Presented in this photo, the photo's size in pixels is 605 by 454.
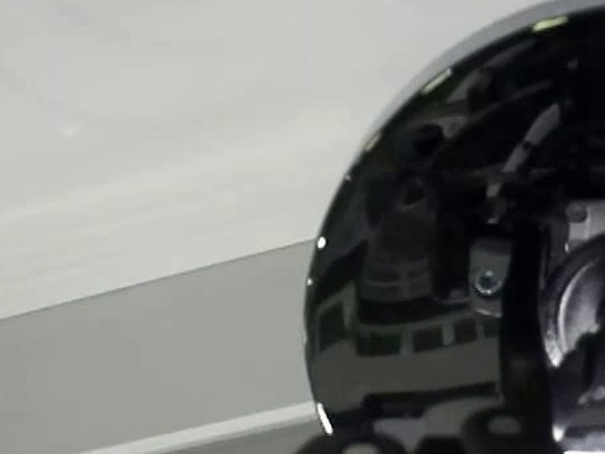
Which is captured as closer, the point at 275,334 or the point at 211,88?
the point at 211,88

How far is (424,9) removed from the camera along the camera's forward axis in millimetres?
406

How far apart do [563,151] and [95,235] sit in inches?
16.01

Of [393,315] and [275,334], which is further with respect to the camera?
[275,334]

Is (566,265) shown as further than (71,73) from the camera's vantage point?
No

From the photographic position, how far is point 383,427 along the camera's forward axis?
7.43 inches

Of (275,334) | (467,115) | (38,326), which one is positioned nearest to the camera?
(467,115)

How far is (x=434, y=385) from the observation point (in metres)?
0.184

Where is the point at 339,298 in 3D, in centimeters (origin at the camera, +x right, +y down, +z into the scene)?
(0.7, 1.4, 18.5)

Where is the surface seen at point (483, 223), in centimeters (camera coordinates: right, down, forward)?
(3.3, -0.1, 17.5)

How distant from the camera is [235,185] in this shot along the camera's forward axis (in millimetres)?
507

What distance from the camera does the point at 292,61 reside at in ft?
1.419

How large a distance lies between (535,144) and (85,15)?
284mm

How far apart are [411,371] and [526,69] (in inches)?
2.44

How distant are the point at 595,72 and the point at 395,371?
68 millimetres

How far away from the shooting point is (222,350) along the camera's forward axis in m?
0.533

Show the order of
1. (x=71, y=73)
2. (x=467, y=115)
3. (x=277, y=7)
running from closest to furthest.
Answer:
1. (x=467, y=115)
2. (x=277, y=7)
3. (x=71, y=73)

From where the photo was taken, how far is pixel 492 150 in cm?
17.1

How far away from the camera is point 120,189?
0.511 m

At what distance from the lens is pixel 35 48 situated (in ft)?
1.409

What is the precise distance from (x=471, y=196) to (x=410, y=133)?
16mm

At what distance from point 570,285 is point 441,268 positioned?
0.96 inches

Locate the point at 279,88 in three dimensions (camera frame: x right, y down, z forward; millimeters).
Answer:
(-9, -63, 446)
